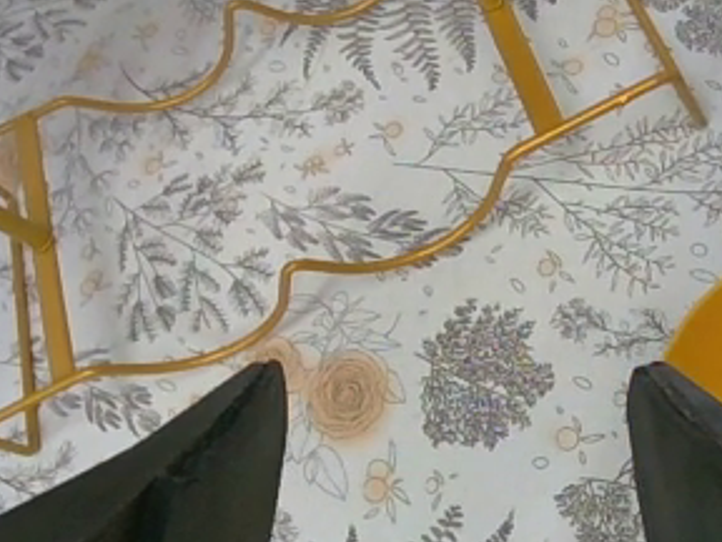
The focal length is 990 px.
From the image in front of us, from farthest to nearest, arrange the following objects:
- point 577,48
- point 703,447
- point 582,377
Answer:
point 577,48, point 582,377, point 703,447

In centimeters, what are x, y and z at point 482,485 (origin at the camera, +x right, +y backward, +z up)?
(4.8, -38.2, -8.4)

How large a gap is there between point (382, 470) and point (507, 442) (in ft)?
0.178

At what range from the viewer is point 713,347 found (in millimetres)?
217

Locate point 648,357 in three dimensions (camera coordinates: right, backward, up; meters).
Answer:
(0.111, -0.372, -0.034)

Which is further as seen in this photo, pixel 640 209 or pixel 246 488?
pixel 640 209

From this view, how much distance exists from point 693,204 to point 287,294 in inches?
6.79

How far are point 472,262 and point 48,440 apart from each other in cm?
22.1

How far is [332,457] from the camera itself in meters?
0.415

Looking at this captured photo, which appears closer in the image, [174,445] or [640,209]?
[174,445]

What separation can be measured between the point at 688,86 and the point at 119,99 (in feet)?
1.020

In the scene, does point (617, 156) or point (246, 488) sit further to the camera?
point (617, 156)

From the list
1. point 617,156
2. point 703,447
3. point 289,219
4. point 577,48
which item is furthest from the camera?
point 289,219

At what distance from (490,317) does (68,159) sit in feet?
0.875

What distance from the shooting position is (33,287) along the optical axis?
52.5 cm

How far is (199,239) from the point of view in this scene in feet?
1.604

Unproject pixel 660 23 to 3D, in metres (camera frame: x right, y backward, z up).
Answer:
(0.133, -0.425, 0.110)

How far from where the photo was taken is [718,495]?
9.9cm

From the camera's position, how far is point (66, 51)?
58.5cm

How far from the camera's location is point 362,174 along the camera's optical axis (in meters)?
0.462

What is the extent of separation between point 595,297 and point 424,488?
0.103 m

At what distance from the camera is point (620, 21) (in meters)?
0.434

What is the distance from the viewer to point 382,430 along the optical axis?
409mm
